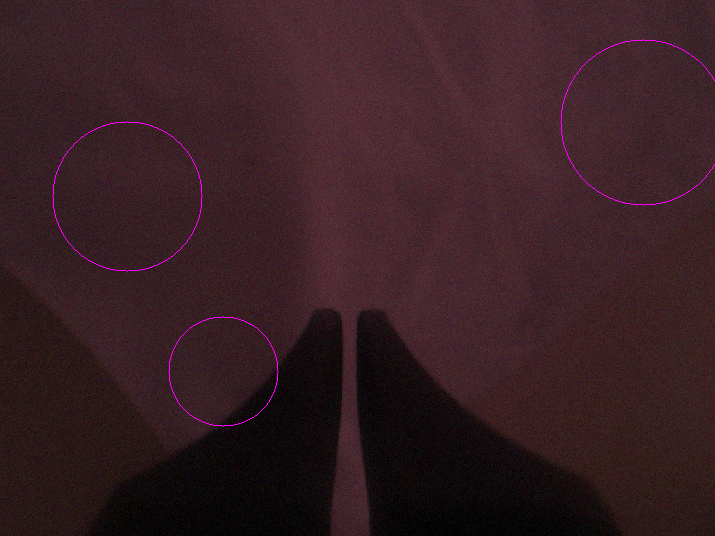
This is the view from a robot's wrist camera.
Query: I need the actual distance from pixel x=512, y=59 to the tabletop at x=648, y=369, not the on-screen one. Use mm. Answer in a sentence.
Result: The straight-line distance between pixel x=512, y=59 and the tabletop at x=648, y=369 is 147 millimetres.
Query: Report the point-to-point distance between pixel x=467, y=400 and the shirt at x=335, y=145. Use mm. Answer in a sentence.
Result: The distance separating pixel x=467, y=400 and the shirt at x=335, y=145 is roughly 106 millimetres.
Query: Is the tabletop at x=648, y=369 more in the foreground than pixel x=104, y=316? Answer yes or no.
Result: No.
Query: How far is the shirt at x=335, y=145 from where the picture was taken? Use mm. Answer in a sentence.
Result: Along the camera's viewing axis, the shirt at x=335, y=145 is 164 millimetres out.
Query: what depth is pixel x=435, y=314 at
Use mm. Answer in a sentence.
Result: Pixel x=435, y=314 is at a depth of 189 millimetres.
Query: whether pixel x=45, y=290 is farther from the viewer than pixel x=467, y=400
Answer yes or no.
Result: No.
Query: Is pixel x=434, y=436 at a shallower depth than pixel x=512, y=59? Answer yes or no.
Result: Yes.
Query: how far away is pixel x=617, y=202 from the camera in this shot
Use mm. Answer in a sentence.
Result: The depth at pixel x=617, y=202 is 208 millimetres.
